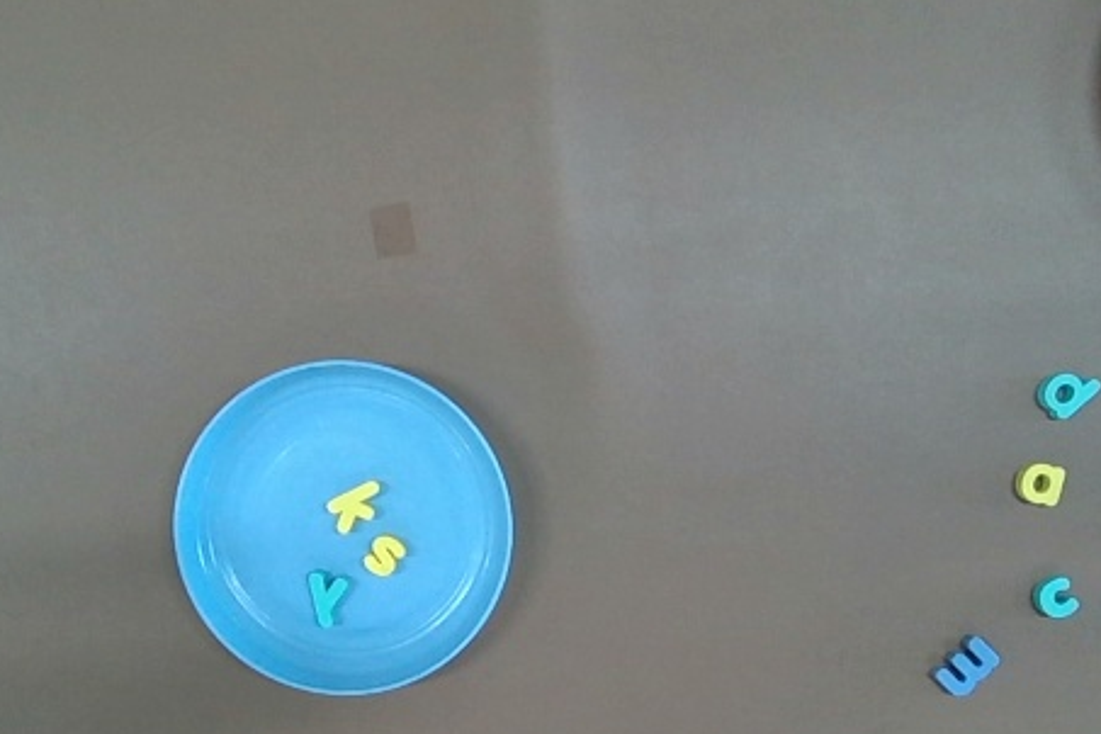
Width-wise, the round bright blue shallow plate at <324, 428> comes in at twenty centimetres.
